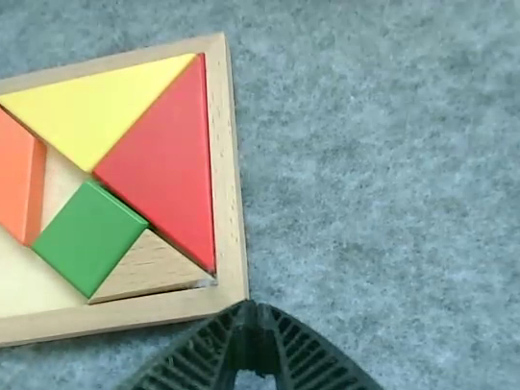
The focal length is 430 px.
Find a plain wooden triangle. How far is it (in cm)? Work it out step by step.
Position in the image: (149, 269)
Opposite edges: (143, 233), (152, 293)
Size in pixels = √((152 − 143)² + (293 − 233)²) = 61 px
Physical size ≈ 2.2 cm
Distance = focal length × physical size / size in pixels = 430 × 2.2 / 61 = 15.5 cm
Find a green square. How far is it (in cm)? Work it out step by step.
Position in the image: (87, 235)
Opposite edges: (59, 273), (118, 200)
Size in pixels = √((118 − 59)² + (273 − 200)²) = 94 px
Physical size ≈ 3.4 cm
Distance = focal length × physical size / size in pixels = 430 × 3.4 / 94 = 15.6 cm
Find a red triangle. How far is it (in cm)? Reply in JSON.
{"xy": [163, 169], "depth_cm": 16.3}
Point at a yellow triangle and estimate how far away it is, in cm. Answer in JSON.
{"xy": [101, 101], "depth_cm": 17.9}
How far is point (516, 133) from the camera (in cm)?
15.2
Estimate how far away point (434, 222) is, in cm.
14.8
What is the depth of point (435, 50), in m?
0.168
